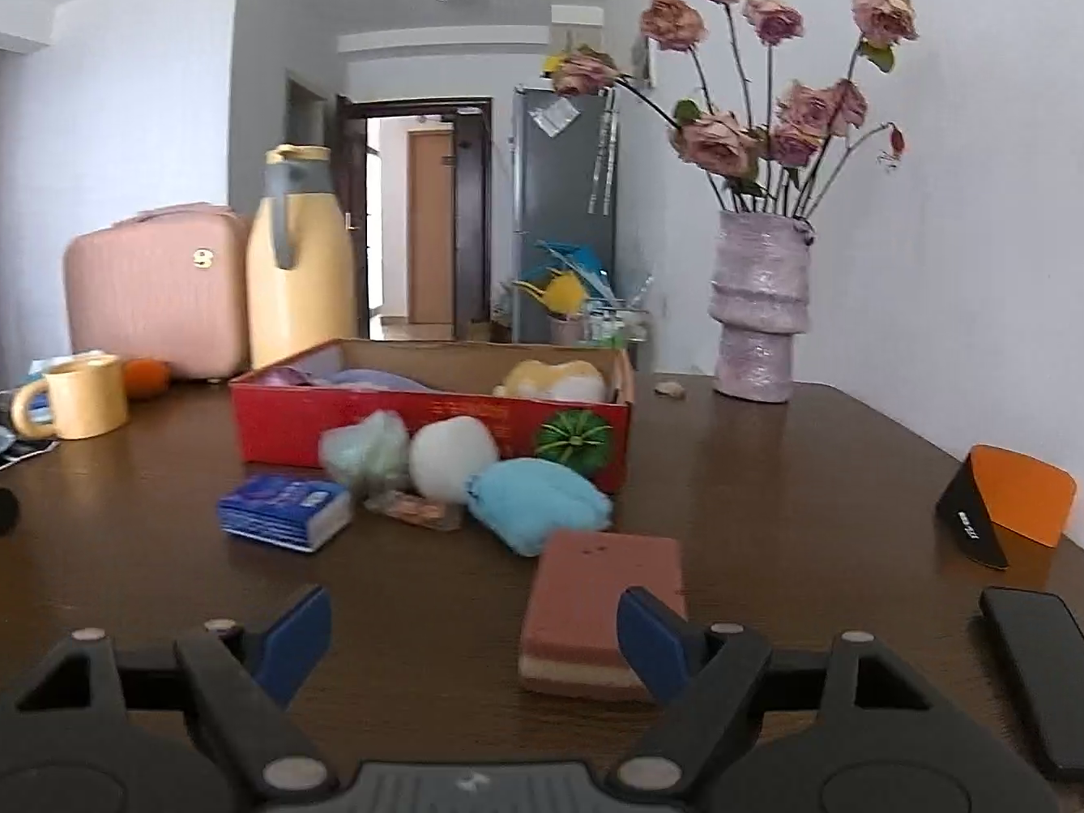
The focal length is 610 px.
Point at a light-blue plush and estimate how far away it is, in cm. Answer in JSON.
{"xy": [521, 500], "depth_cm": 36.7}
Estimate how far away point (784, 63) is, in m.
0.89
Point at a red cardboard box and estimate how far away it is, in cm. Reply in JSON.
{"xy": [282, 423], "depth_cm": 48.3}
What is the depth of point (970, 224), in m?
0.47
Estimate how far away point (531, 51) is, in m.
4.10
